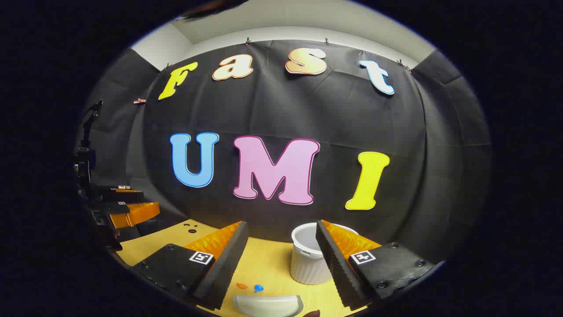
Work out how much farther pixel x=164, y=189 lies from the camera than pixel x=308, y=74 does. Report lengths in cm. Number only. 16.0
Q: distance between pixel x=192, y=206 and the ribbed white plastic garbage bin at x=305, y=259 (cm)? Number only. 66.2
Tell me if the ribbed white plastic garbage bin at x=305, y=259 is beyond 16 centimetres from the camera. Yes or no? Yes.
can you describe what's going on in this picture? a gripper with two dark jaws and orange inner parts is reaching over a light wooden table that has a white bin, a pale curved object and a few small bits on it. behind it hangs a black cloth with colorful letters spelling "fast umi".
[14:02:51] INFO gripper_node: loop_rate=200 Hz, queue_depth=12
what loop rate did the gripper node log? 200 hz
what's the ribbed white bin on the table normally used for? it's normally used for holding trash.
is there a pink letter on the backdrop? yes, the big m is pink.
